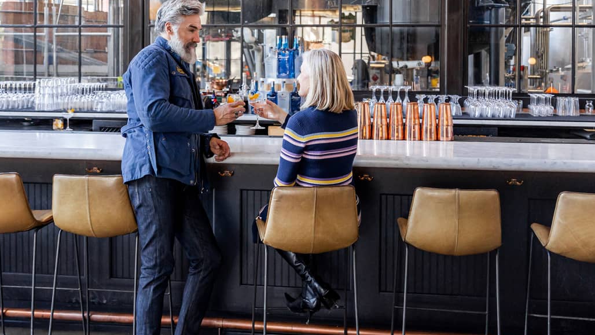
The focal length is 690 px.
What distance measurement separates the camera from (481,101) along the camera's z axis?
6.46 metres

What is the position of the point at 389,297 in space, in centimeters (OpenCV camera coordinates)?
(47, 66, 355)

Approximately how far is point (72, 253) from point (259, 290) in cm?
104

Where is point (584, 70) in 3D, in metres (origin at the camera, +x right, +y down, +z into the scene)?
(2.94, -1.00, 7.27)

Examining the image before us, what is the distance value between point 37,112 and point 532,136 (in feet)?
15.1

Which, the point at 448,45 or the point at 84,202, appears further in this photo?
the point at 448,45

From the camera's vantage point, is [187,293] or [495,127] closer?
[187,293]

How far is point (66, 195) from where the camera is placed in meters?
3.04

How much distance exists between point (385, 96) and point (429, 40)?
2.33 feet

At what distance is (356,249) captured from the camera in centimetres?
354

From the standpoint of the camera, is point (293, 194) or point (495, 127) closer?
point (293, 194)

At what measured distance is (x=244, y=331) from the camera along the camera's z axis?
12.0ft

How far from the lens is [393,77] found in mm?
7158

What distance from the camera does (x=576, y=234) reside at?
113 inches

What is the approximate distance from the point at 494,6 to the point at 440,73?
2.81 feet

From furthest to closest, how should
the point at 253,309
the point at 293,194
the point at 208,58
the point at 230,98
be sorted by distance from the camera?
1. the point at 208,58
2. the point at 230,98
3. the point at 253,309
4. the point at 293,194

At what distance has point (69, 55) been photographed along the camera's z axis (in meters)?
7.50

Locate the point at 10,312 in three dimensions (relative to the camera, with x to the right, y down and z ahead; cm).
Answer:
(-156, 79, 369)

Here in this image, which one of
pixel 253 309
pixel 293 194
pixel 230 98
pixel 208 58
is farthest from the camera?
pixel 208 58

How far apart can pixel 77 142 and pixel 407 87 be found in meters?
3.93

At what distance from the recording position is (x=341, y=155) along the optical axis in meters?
3.04

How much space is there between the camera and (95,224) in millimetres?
3048

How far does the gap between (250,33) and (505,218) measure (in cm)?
436
